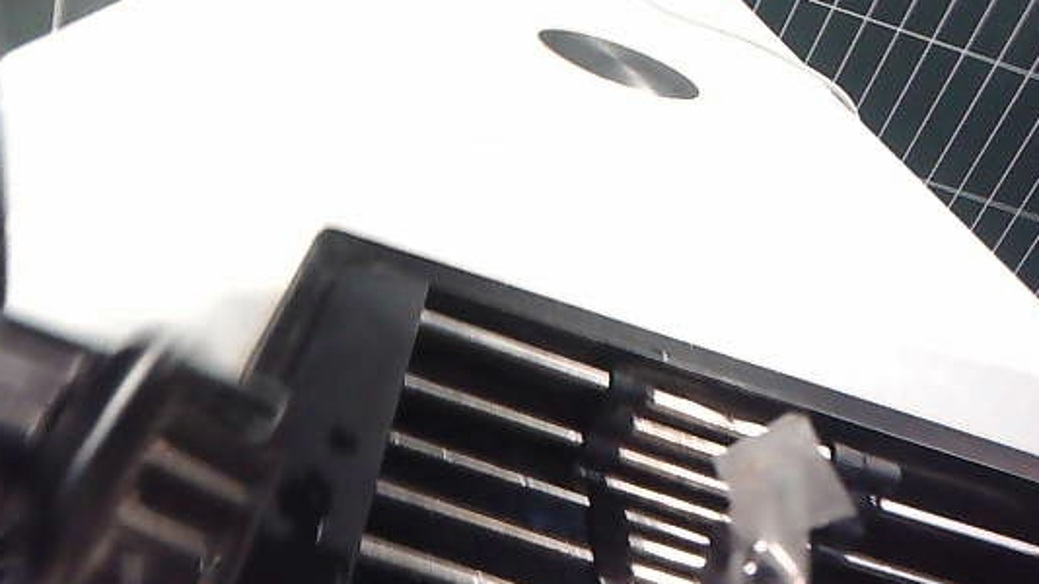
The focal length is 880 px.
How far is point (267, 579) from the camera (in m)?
0.22
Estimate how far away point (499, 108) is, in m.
0.63
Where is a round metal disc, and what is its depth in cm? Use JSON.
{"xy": [615, 63], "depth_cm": 86.5}
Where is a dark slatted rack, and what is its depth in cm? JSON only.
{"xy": [635, 512], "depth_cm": 39.0}
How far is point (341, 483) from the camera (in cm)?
25.9
